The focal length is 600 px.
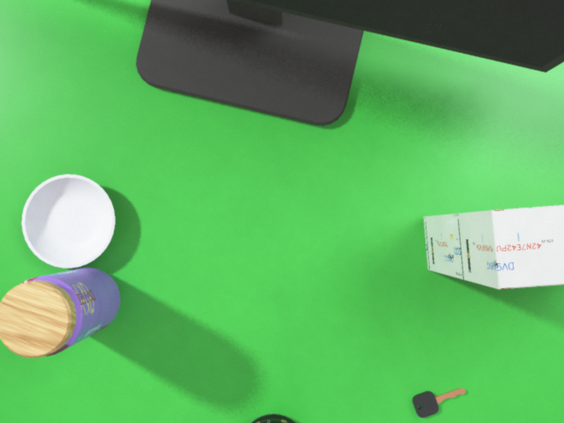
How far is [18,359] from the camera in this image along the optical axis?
605mm

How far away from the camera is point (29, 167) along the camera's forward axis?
61.1 cm

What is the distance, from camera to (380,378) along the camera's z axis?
0.60m

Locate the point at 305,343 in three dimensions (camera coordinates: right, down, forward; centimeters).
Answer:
(2.4, 13.3, 60.5)

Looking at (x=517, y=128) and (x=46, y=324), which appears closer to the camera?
(x=46, y=324)

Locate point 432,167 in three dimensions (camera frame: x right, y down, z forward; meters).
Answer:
(0.154, -0.045, 0.610)

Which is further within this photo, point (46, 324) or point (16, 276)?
point (16, 276)

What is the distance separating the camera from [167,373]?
604mm

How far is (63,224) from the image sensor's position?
605 millimetres

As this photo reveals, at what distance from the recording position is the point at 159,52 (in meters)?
0.60

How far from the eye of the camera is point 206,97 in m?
0.60

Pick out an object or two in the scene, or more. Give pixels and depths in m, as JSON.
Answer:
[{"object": "key", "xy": [431, 402], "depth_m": 0.600}, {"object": "box", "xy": [525, 245], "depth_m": 0.409}, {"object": "bowl", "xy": [68, 220], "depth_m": 0.605}, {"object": "jar", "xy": [56, 311], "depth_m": 0.467}]

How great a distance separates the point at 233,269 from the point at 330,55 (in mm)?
239

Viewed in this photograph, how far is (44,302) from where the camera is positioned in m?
0.47

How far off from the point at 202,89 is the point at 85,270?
213 mm

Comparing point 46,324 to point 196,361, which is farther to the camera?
point 196,361

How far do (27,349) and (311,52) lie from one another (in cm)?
37.9

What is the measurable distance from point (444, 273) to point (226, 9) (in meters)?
0.34
